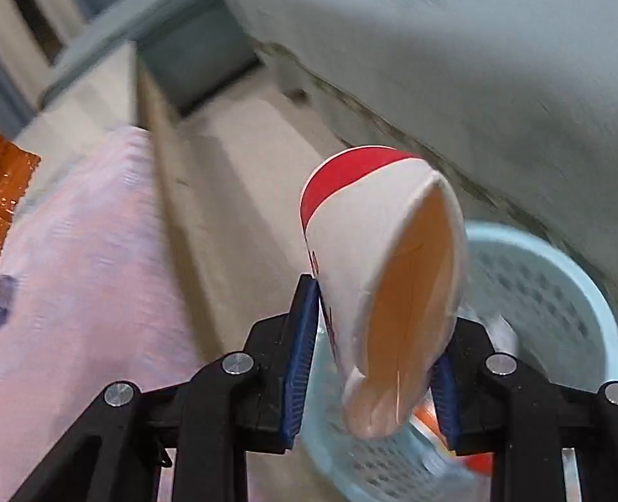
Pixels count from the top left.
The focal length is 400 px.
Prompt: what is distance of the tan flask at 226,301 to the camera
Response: No tan flask in view, so I can't say.

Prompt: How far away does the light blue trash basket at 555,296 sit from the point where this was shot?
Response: I'd say 31.4 cm.

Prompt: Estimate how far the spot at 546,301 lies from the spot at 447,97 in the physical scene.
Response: It comes to 22.4 cm.

